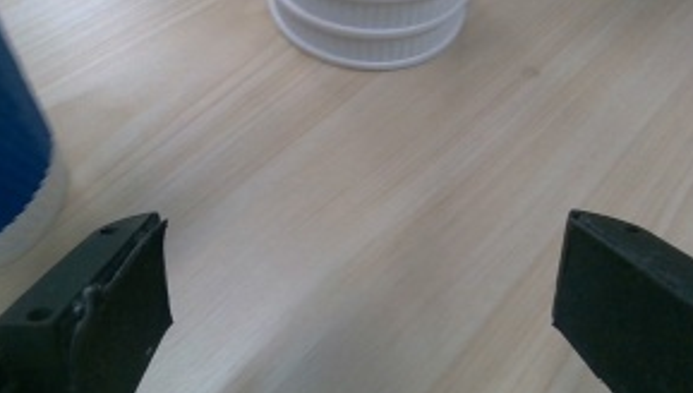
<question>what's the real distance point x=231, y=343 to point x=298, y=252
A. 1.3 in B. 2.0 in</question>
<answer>A</answer>
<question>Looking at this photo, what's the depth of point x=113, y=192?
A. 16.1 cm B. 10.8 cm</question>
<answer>A</answer>
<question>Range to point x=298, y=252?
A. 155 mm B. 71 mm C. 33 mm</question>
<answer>A</answer>
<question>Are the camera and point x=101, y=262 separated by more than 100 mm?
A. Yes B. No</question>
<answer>B</answer>
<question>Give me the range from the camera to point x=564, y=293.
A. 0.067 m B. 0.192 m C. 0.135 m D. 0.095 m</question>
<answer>D</answer>
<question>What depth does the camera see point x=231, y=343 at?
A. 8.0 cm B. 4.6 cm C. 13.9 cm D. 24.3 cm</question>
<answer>C</answer>
